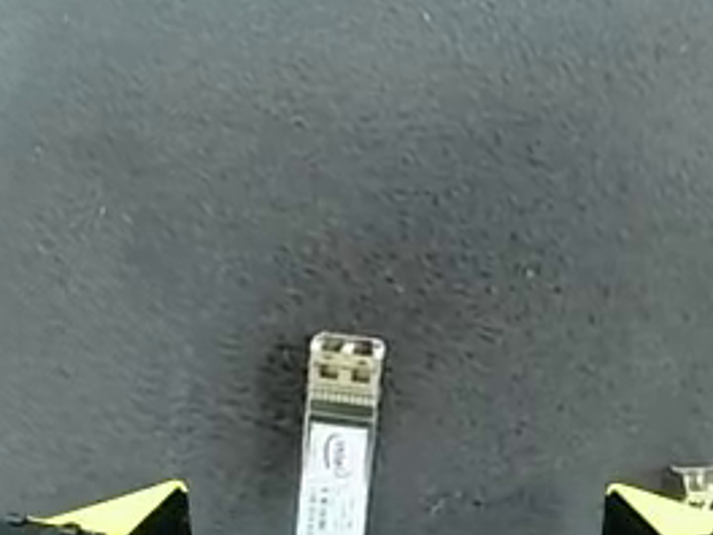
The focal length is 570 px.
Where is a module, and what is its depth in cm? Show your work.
Pixel: (336, 501)
Edges: (300, 463), (373, 470)
Apparent span = sqrt((373 - 300)**2 + (470 - 463)**2) = 73 px
Actual span ~ 1.4 cm
Distance = focal length * actual span / apparent span = 570 * 1.4 / 73 = 10.9 cm
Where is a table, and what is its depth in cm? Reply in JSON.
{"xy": [584, 31], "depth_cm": 11.9}
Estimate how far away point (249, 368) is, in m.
0.115
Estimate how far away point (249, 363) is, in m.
0.115
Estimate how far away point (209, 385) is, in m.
0.114
